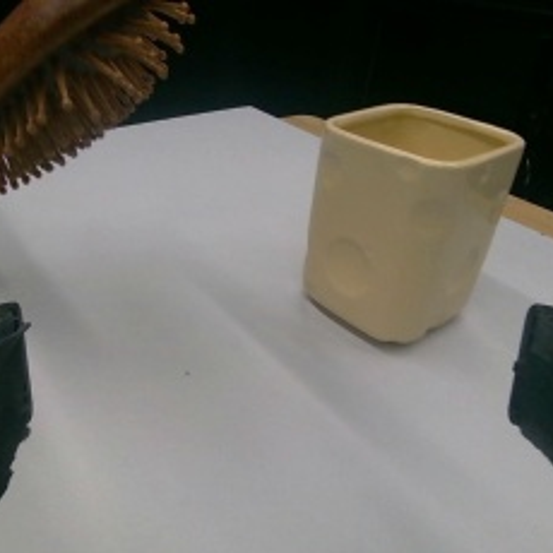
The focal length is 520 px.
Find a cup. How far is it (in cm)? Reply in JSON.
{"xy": [417, 169], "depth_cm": 23.0}
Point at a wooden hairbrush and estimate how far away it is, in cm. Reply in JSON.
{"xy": [66, 66], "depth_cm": 16.0}
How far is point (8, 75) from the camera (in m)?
0.15
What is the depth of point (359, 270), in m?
0.28
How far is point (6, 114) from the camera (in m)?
0.17
